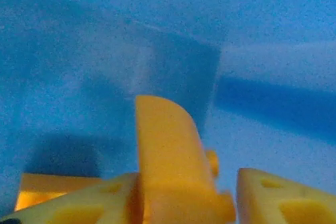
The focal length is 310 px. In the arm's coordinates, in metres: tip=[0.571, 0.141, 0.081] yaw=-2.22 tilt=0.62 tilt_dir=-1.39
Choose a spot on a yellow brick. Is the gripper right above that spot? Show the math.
Yellow brick: pixel (171, 170)
Spot straight below the gripper: (191, 186)
Offset right in the image ≈ -0.011 m
Offset up in the image ≈ 0.009 m
Image right, in the arm's axes = (cos(yaw), sin(yaw)) = (cos(-2.22), sin(-2.22)) = (-0.605, -0.797)
Image up, in the arm's axes = (-sin(yaw), cos(yaw)) = (0.797, -0.605)
Move = offset right × image right + offset up × image up = -0.011 × (-0.605, -0.797) + 0.009 × (0.797, -0.605) = (0.014, 0.003) m
Target = tip + move = (0.571, 0.141) + (0.014, 0.003) = (0.585, 0.144) m
Length of the move = √(0.014² + 0.003²) = 0.014 m
Lined up (within 0.02 m)? 0.014 < 0.02, so yes
